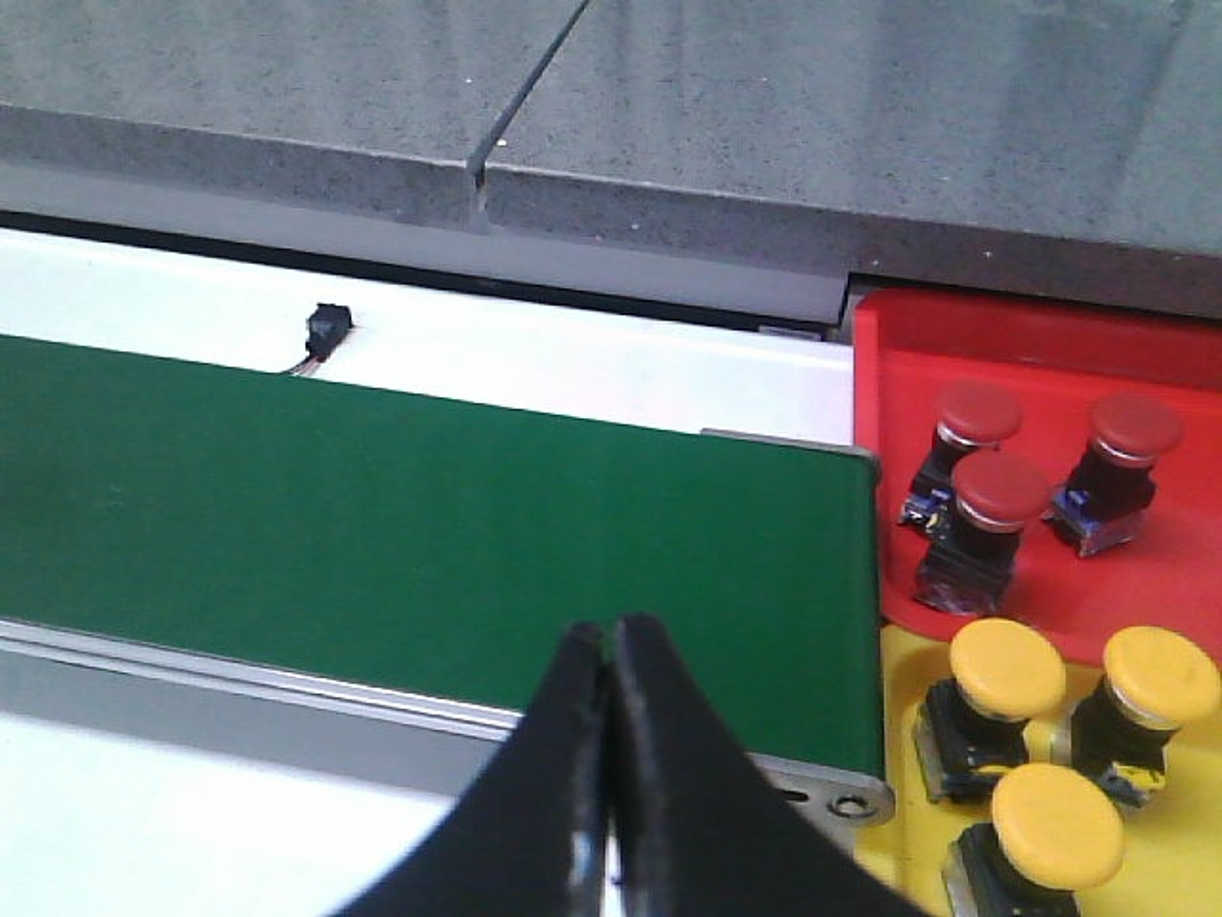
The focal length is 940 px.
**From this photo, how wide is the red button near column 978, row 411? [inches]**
1.4 in

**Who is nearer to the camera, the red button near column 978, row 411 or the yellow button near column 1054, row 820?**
the yellow button

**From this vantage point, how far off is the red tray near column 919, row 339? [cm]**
56.7 cm

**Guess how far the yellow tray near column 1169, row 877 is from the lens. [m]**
0.344 m

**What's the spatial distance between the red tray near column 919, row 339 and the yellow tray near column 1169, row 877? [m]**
0.313 m

